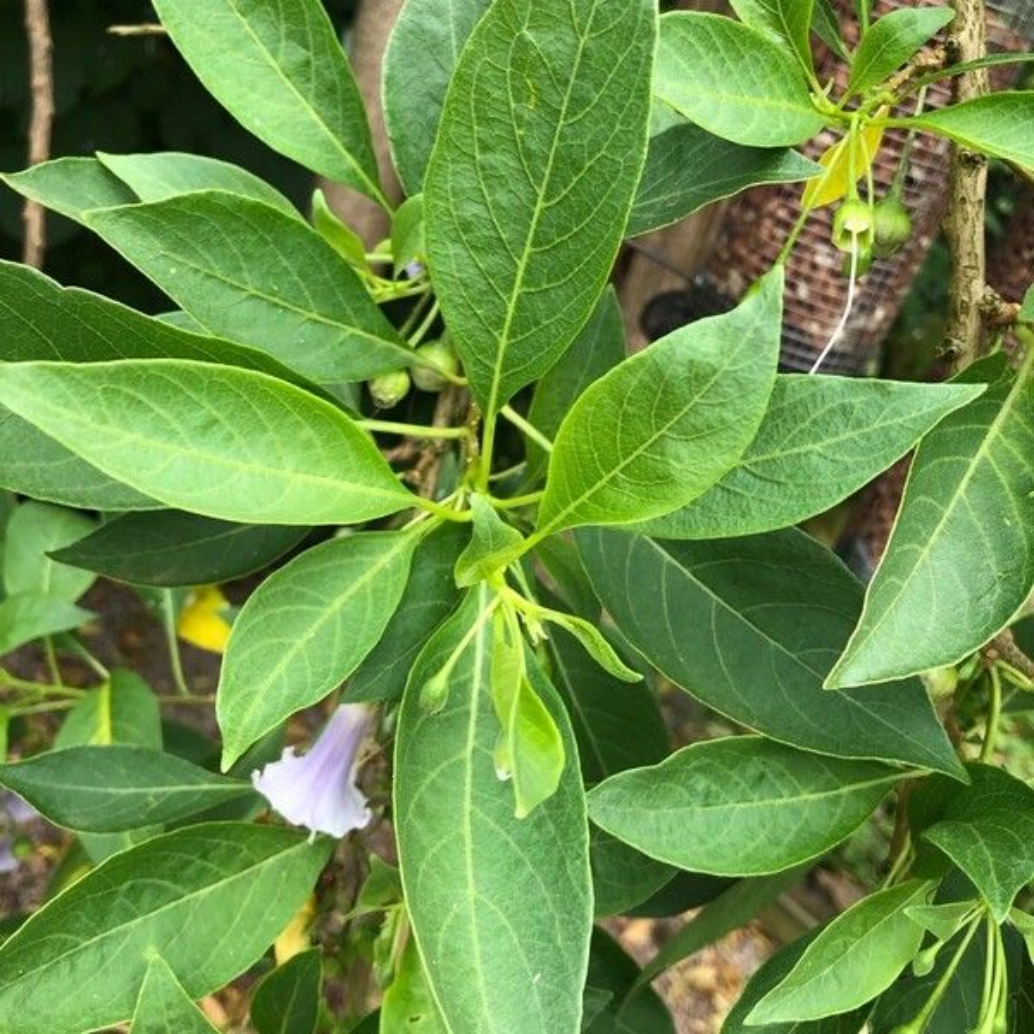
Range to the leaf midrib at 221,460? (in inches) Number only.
18.6
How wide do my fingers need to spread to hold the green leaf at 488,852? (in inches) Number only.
1.9
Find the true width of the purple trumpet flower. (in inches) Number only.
1.3
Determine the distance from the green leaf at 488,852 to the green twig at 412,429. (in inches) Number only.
4.8
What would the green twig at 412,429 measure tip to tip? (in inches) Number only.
1.2
